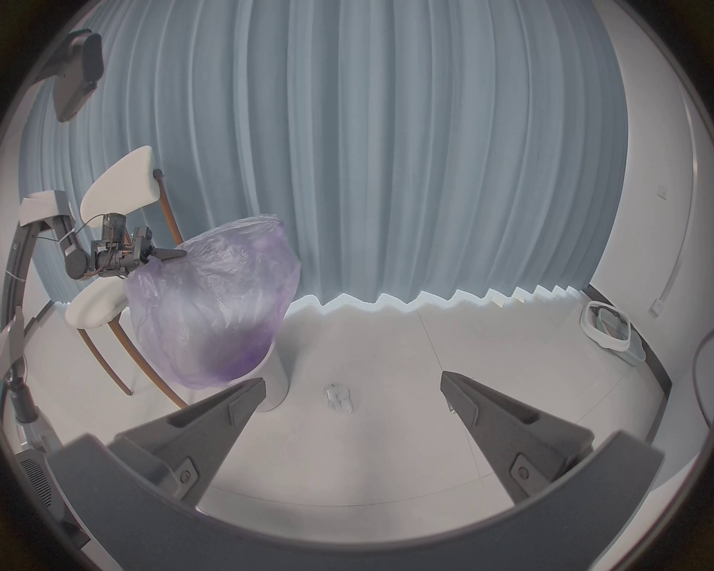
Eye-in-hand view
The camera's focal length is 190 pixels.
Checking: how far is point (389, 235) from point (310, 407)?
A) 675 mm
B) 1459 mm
A
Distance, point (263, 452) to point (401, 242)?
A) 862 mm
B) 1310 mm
A
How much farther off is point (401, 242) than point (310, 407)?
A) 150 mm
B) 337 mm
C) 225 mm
C
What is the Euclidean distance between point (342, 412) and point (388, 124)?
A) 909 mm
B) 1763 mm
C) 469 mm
A
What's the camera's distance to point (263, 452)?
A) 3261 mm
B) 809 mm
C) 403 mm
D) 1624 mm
C
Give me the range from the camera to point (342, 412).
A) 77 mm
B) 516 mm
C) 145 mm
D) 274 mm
B
